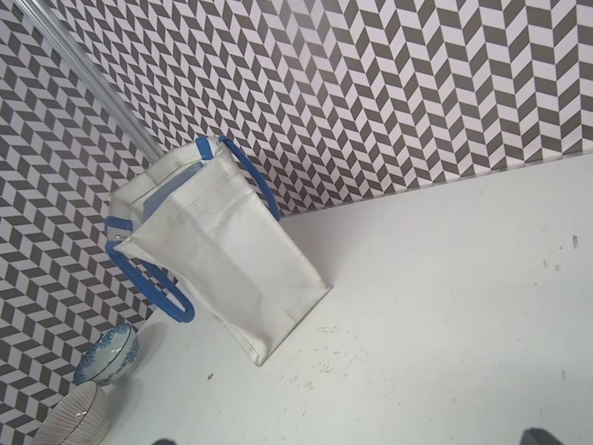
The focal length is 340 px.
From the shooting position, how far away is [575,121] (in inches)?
16.83

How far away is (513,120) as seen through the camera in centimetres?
46.7

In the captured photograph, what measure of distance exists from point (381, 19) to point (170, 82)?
44.7cm

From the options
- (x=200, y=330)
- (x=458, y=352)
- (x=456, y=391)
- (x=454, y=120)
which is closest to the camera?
(x=456, y=391)

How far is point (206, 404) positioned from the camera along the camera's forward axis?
0.46 m

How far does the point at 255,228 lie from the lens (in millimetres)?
456

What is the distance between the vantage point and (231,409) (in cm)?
42.7

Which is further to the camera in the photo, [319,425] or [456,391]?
[319,425]

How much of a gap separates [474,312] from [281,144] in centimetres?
47.2

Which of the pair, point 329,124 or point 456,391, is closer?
point 456,391

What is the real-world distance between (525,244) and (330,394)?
27.8 cm

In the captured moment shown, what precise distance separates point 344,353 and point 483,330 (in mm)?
159

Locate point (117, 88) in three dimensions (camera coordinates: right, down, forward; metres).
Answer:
(-0.386, -0.268, 0.822)

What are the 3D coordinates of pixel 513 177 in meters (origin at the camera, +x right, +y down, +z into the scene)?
(0.314, -0.060, 0.474)

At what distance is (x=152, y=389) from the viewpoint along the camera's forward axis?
21.58 inches

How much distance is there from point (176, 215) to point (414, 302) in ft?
0.99

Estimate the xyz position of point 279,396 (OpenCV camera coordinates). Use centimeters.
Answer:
(-1.9, 20.0, 40.3)

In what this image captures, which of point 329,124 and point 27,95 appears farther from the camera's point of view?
point 27,95

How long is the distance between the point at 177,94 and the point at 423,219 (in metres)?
0.55

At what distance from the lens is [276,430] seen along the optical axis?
36.8 centimetres

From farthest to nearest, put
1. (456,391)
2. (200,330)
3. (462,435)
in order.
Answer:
(200,330) → (456,391) → (462,435)

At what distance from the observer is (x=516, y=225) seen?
0.40 m

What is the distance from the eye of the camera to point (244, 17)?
57.7cm
